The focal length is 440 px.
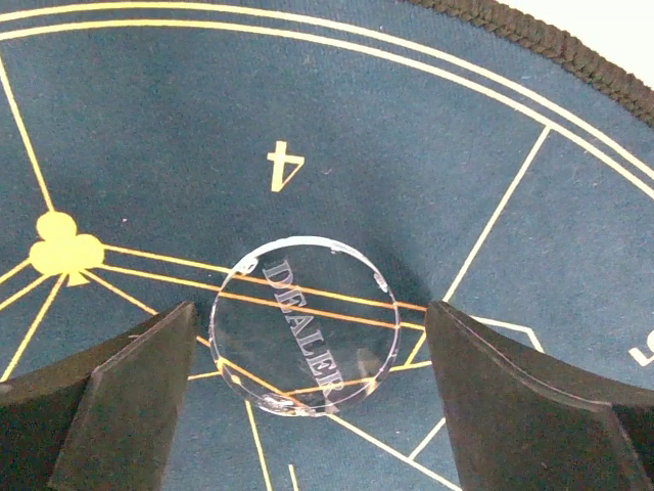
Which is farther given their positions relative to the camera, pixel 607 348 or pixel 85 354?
pixel 607 348

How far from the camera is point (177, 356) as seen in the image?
0.127 m

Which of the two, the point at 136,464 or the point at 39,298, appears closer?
the point at 136,464

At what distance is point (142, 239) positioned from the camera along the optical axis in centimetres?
14.2

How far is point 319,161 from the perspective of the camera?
0.452ft

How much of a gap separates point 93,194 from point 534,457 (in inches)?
5.38

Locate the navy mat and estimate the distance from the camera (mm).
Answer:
(150, 123), 132 mm

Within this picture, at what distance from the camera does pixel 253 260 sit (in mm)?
144

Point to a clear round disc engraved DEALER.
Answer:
(304, 327)

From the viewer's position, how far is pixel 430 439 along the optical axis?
16.8cm

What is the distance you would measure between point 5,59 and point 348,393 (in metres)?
0.151

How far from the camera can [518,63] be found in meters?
0.133

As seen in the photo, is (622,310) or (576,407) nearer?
(576,407)

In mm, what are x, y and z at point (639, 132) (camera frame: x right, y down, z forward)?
(100, -36, 141)

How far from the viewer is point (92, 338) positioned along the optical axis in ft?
0.493

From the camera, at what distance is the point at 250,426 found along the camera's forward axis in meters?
0.163

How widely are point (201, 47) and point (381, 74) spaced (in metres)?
0.053

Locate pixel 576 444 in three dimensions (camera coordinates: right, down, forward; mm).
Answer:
(37, 30, 65)

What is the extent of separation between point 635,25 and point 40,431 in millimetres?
182
